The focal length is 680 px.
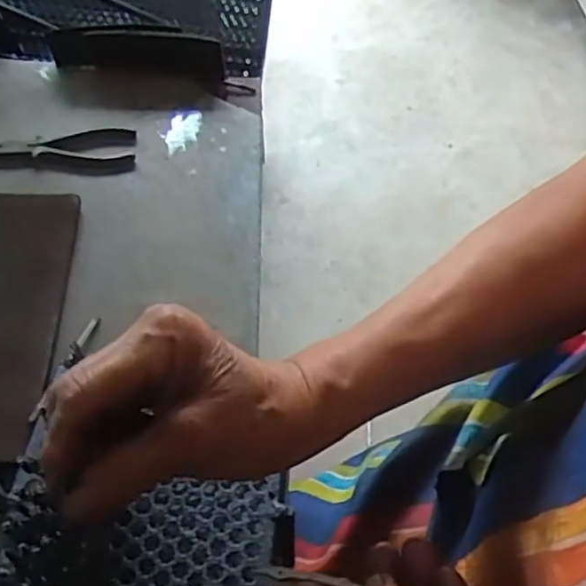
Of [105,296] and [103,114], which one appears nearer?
[105,296]

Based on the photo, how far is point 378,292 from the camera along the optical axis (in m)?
1.213

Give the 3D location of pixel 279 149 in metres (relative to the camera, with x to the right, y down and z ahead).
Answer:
(-0.029, -0.301, 1.419)

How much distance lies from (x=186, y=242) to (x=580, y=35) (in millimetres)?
1497

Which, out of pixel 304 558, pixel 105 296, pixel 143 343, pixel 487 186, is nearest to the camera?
pixel 143 343

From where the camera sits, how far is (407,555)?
0.321 metres

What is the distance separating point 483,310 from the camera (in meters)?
0.325

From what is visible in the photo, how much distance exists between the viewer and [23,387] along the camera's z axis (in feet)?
1.629

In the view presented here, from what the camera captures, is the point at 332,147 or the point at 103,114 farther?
the point at 332,147

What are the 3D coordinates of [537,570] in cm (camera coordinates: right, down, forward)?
(10.4, 11.8, 29.7)

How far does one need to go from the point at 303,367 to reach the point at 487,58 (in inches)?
60.01

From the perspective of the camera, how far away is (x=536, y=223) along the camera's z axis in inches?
13.15

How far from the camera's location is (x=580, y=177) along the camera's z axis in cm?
34.1

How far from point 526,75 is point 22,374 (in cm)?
143.8

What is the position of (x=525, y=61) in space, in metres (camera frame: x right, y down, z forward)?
(0.558, -0.556, 1.629)

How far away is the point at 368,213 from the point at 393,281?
0.617ft

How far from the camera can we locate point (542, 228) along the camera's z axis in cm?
33.1

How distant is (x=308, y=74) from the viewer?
1595mm

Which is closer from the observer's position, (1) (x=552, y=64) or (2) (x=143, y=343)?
(2) (x=143, y=343)

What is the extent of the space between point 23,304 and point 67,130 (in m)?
0.217

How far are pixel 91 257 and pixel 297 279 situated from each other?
0.670 metres

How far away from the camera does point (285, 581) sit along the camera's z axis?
318 mm

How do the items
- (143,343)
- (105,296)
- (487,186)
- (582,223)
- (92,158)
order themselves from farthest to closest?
(487,186), (92,158), (105,296), (582,223), (143,343)
